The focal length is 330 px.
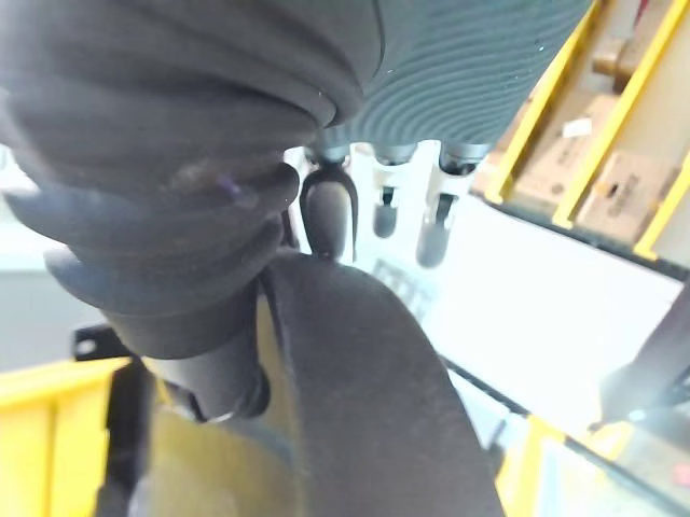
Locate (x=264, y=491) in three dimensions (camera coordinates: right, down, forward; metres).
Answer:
(-0.022, 0.069, 0.102)

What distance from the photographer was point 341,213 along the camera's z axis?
0.366 feet

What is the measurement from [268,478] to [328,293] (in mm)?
60

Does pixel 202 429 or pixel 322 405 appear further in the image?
pixel 202 429

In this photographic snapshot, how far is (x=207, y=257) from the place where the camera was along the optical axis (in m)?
0.063

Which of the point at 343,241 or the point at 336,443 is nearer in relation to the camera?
the point at 336,443

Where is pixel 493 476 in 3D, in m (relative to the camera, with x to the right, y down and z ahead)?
(0.033, 0.043, 0.068)

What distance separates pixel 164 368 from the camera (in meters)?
0.082

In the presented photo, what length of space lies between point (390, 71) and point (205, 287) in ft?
0.178

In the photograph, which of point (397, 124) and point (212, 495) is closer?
point (397, 124)

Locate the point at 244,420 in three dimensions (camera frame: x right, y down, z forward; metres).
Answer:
(-0.028, 0.046, 0.100)

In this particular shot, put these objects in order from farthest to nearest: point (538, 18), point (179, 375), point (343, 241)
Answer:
point (343, 241)
point (179, 375)
point (538, 18)

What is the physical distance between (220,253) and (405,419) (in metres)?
0.052

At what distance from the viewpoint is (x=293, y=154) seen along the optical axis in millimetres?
104

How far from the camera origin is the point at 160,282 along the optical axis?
0.061 meters

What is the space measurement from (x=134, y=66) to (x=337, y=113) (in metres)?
0.032

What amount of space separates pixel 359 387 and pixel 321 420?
11 millimetres

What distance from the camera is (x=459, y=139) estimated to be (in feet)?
0.291

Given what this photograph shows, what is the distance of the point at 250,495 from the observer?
118mm

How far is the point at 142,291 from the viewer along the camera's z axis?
0.200 ft

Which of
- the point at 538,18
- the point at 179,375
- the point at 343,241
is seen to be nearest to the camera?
the point at 538,18

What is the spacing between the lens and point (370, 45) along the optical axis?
0.047 meters

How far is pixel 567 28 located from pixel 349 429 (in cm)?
8.7
